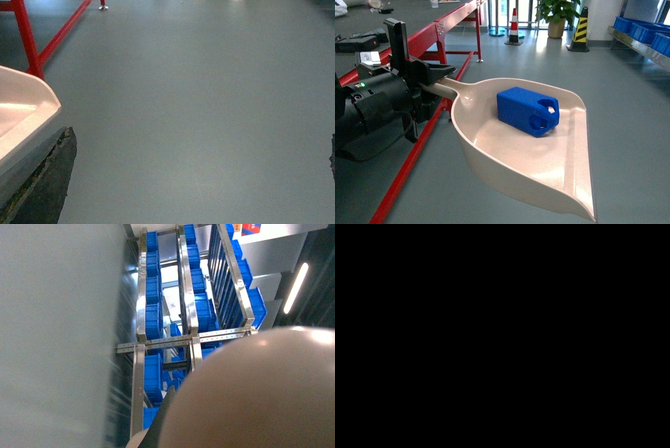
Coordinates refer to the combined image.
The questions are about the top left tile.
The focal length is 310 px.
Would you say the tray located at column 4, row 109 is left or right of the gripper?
left

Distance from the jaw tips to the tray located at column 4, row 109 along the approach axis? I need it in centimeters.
approximately 16.3 cm

